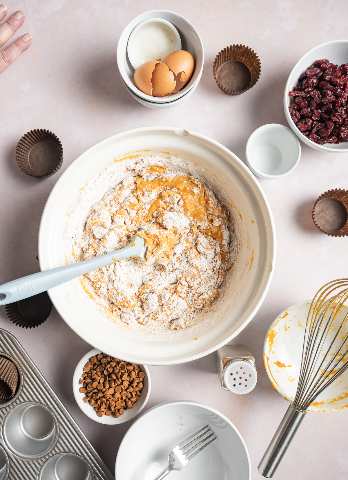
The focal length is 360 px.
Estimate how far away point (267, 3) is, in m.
0.488
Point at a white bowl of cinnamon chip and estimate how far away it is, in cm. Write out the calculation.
Pixel: (110, 387)
Endpoints: (74, 374), (146, 402)
Size in the image = √((146 − 74)² + (402 − 374)²) = 77 px
Physical size ≈ 10.1 cm
Depth = focal length × physical size / size in the image = 360 × 10.1 / 77 = 47.2 cm
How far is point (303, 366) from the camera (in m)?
0.462
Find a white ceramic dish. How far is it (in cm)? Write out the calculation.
Pixel: (237, 280)
Endpoints: (126, 359), (206, 138)
Size in the image = √((206 − 126)² + (359 − 138)²) = 235 px
Physical size ≈ 26.8 cm
Depth = focal length × physical size / size in the image = 360 × 26.8 / 235 = 41.1 cm
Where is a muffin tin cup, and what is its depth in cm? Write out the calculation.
Pixel: (236, 69)
Endpoints: (225, 93), (247, 46)
Size in the image = √((247 − 225)² + (93 − 46)²) = 52 px
Physical size ≈ 7.0 cm
Depth = focal length × physical size / size in the image = 360 × 7.0 / 52 = 48.5 cm
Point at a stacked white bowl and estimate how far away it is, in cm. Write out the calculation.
Pixel: (186, 44)
Endpoints: (146, 106), (177, 14)
Size in the image = √((177 − 146)² + (106 − 14)²) = 97 px
Physical size ≈ 12.1 cm
Depth = focal length × physical size / size in the image = 360 × 12.1 / 97 = 44.9 cm
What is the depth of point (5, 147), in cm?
49.1
